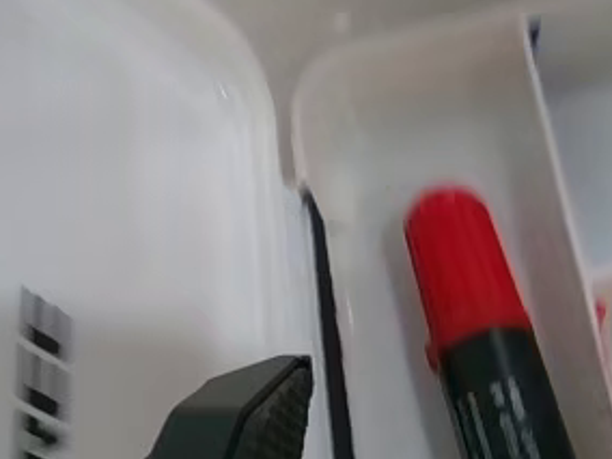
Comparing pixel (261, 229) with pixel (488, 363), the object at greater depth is pixel (261, 229).
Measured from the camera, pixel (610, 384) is 13.7 centimeters away.
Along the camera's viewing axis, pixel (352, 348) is 16.4 centimeters out.
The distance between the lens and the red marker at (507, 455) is 13.2 centimeters.
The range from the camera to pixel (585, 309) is 14.4 centimeters.
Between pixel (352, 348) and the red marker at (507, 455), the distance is 4.2 centimeters.
